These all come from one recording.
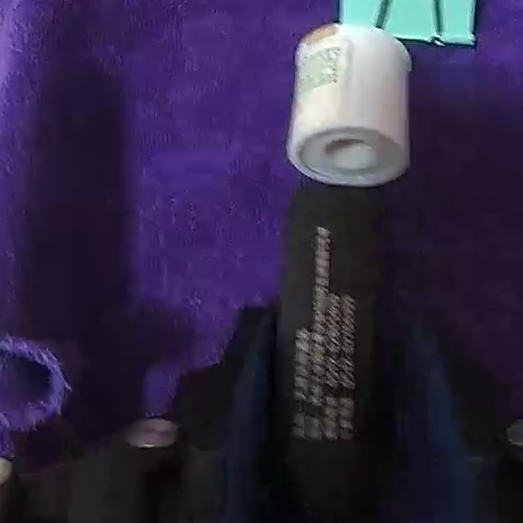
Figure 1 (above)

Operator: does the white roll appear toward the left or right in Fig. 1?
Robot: Right.
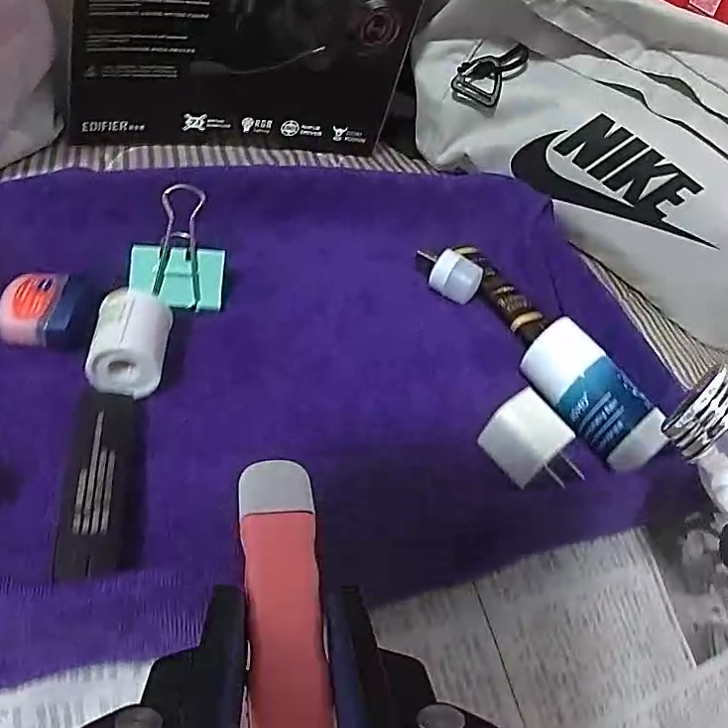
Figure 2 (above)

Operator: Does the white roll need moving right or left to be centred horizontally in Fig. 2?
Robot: Right.
